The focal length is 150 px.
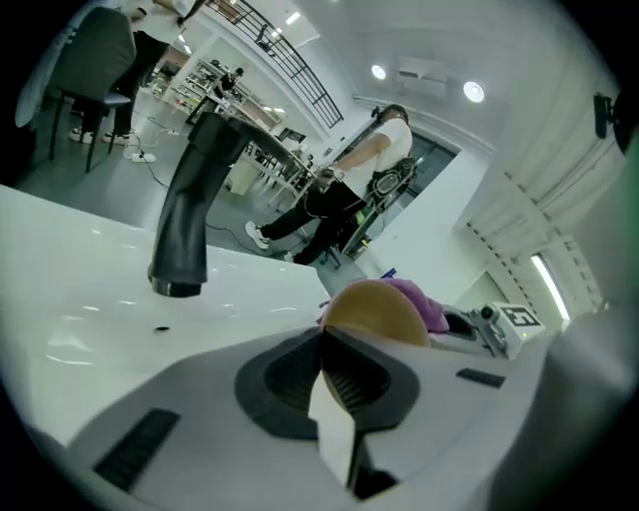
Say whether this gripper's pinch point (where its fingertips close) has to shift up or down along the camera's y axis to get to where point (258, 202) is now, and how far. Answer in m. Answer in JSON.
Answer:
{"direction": "up", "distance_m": 0.686}

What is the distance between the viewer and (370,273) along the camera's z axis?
338.5cm

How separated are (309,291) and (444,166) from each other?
492.2cm

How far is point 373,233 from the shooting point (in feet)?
12.21

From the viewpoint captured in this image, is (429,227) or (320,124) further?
(320,124)

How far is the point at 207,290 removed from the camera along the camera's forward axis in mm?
165

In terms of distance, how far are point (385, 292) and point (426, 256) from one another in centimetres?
348.3

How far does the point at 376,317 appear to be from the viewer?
0.14 metres

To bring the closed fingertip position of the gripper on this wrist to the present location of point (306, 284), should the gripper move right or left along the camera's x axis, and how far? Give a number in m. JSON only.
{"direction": "left", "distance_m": 0.041}

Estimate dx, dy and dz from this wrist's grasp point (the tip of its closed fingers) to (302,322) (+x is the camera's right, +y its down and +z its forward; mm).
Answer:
(-42, 77, 156)

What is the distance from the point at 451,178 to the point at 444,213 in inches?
36.49

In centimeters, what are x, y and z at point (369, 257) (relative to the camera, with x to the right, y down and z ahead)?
(117.1, 11.2, 345.2)

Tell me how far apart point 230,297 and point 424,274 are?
353.6 cm

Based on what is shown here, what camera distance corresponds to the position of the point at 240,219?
1.18 m

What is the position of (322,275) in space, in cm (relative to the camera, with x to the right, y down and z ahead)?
(2.9, 25.5, 166.7)

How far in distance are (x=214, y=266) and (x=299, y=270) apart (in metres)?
0.19

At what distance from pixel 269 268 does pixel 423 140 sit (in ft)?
18.33

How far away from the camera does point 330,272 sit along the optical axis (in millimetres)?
1890

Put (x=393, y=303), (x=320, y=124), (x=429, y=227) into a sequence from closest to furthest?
(x=393, y=303) < (x=429, y=227) < (x=320, y=124)

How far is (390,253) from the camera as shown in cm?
322.9

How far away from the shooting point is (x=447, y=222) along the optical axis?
2.65 m

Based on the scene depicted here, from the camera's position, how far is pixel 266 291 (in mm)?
245

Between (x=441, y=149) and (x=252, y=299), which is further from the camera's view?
(x=441, y=149)

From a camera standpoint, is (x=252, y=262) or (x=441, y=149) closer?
(x=252, y=262)

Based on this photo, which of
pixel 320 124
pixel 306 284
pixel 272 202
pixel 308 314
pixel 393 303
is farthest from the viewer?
pixel 320 124

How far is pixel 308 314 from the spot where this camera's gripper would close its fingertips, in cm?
19.7

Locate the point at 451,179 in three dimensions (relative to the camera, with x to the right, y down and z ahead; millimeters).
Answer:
(3039, -1720, 2605)
